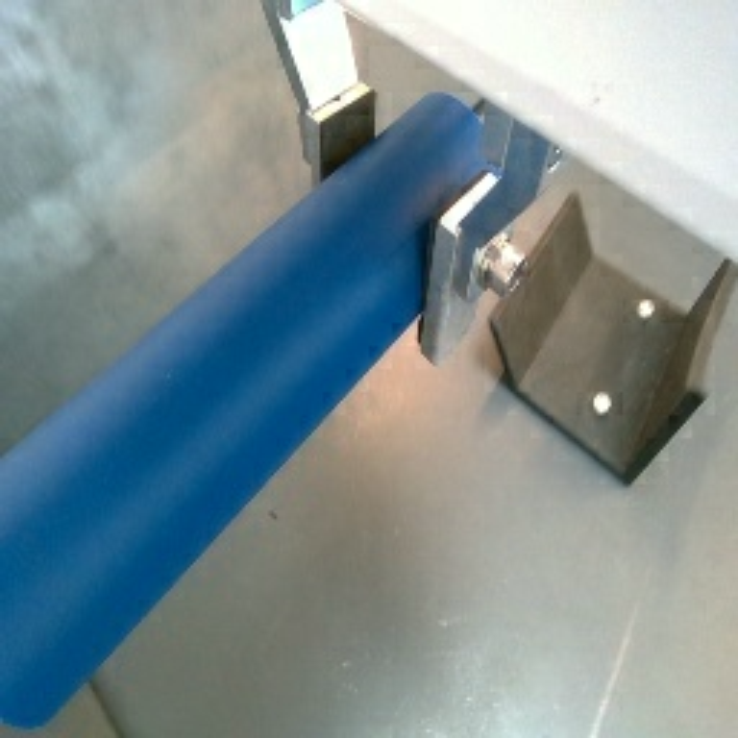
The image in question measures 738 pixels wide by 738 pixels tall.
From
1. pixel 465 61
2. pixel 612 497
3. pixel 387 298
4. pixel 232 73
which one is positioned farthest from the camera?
pixel 232 73

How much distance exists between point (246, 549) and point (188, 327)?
0.168 m

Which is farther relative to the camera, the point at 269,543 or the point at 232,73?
the point at 232,73

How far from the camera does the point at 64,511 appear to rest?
0.294 feet

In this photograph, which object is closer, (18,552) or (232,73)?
(18,552)

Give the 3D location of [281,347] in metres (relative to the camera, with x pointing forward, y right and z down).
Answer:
(0.109, -0.019, -0.004)

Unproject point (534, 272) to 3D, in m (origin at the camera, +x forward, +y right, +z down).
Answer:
(0.296, 0.115, -0.049)

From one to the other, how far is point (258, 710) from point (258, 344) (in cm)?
17.0

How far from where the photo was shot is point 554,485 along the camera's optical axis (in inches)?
10.53

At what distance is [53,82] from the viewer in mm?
241

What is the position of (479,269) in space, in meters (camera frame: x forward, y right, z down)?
(0.123, 0.033, -0.021)

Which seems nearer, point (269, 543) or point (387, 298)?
point (387, 298)

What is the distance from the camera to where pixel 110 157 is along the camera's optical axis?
0.840ft

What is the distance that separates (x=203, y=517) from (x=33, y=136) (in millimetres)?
225

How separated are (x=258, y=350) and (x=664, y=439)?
8.82 inches

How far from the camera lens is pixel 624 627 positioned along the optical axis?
23.3cm

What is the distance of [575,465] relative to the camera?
0.896ft

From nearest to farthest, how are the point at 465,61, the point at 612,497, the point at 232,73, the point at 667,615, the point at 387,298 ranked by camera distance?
1. the point at 465,61
2. the point at 387,298
3. the point at 667,615
4. the point at 612,497
5. the point at 232,73

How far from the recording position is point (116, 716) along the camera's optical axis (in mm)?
215

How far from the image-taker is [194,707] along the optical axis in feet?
0.711

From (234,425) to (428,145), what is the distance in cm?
8.2

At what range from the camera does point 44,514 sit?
89mm

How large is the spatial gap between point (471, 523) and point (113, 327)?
0.221 meters
